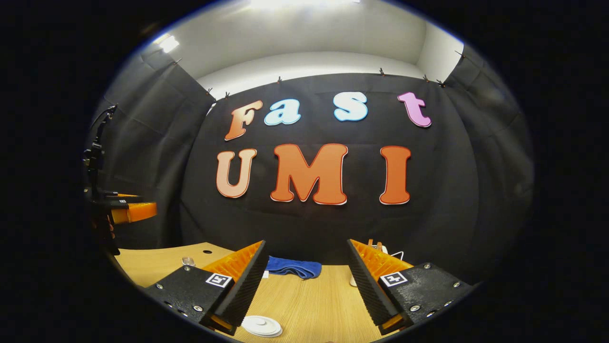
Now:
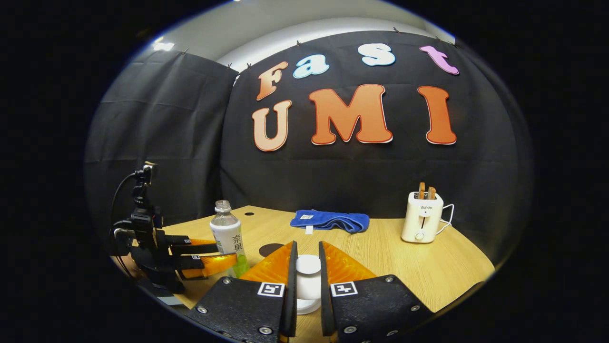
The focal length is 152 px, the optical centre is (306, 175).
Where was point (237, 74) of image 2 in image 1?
[213, 101]
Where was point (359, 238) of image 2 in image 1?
[311, 284]
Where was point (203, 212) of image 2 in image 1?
[162, 243]
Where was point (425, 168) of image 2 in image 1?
[375, 225]
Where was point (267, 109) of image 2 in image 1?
[233, 154]
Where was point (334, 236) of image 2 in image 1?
[288, 281]
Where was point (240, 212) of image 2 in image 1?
[198, 248]
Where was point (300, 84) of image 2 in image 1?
[269, 132]
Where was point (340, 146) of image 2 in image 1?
[297, 204]
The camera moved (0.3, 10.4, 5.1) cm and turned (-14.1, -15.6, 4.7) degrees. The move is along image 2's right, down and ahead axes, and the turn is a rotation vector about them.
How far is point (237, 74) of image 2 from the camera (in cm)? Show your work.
In image 1: (213, 101)
Lens distortion: too large to triangulate
Depth by eye ≈ 105.2 cm
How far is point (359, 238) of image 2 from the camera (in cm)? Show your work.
In image 1: (311, 284)
Lens distortion: too large to triangulate
Depth by eye ≈ 43.3 cm
